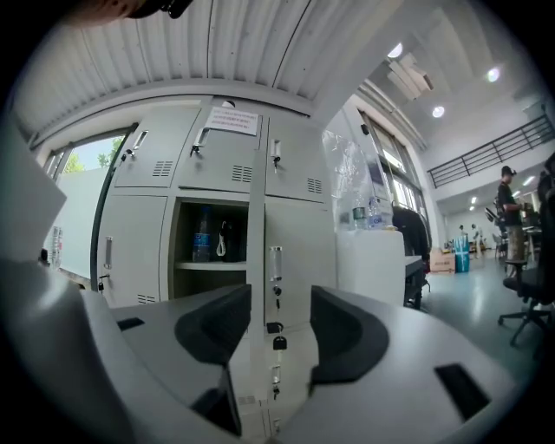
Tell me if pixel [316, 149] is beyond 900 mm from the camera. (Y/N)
N
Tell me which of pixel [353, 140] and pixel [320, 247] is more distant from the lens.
Pixel [353, 140]
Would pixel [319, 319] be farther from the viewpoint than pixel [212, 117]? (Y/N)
N
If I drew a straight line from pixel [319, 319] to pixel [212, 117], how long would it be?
700 mm
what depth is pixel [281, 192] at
469 mm
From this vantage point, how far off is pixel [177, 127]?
386 mm
